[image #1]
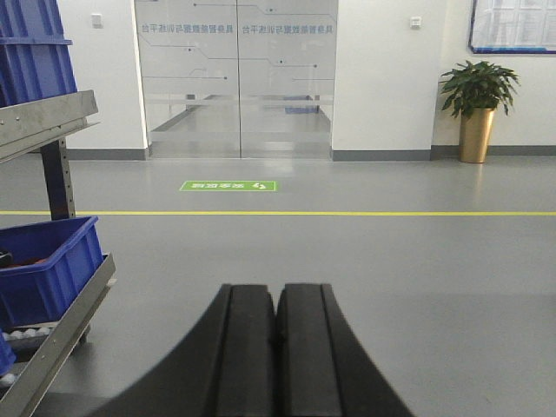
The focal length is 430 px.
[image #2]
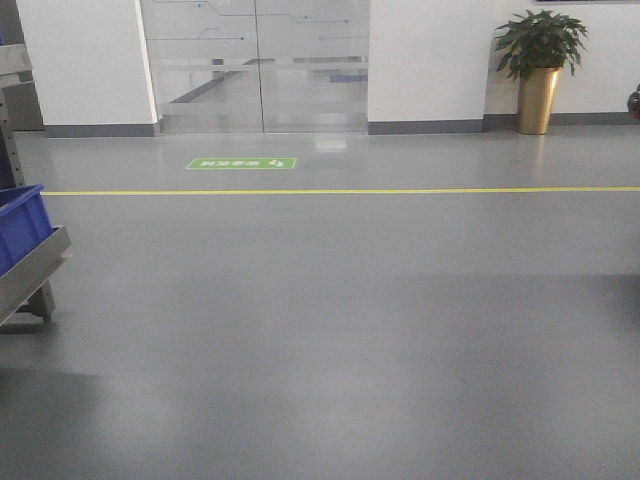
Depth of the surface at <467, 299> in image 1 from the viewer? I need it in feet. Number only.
6.0
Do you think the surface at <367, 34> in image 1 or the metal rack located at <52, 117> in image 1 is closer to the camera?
metal rack located at <52, 117> in image 1
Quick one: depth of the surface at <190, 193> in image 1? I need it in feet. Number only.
10.3
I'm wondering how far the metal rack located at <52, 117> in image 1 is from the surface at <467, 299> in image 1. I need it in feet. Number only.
5.5
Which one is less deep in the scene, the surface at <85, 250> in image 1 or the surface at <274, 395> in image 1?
surface at <274, 395> in image 1
